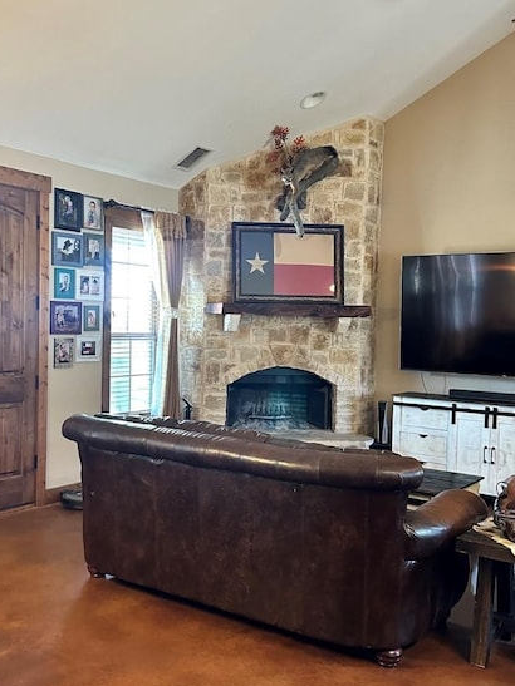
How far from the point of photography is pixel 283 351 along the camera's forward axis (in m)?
6.52

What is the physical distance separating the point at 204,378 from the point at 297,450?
3.35 meters

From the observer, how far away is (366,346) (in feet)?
21.5

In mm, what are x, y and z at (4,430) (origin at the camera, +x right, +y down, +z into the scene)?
(-1898, 660, 5182)

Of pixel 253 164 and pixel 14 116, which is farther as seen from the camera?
pixel 253 164

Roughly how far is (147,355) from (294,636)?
3.56 metres

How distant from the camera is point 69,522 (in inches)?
200

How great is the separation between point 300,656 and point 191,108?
4.04m

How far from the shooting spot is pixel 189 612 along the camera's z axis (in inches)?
139

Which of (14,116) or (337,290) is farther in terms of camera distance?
(337,290)

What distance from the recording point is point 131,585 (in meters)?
3.85

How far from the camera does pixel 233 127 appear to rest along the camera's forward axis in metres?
5.94

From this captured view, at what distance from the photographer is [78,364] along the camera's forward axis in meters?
5.75

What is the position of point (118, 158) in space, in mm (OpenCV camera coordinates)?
(-1161, -1539, 5832)

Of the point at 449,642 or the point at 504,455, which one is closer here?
the point at 449,642

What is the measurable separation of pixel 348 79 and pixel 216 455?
12.2 ft

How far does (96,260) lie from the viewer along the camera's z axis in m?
5.83

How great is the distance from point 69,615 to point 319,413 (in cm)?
357

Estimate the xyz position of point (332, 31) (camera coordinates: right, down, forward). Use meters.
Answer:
(0.52, -2.19, 5.01)

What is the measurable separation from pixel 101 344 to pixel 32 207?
1286 mm

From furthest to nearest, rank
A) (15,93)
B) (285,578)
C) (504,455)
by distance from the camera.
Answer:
(504,455) > (15,93) > (285,578)

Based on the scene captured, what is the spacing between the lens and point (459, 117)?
20.8 ft

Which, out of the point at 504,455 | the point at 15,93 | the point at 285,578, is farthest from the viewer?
the point at 504,455
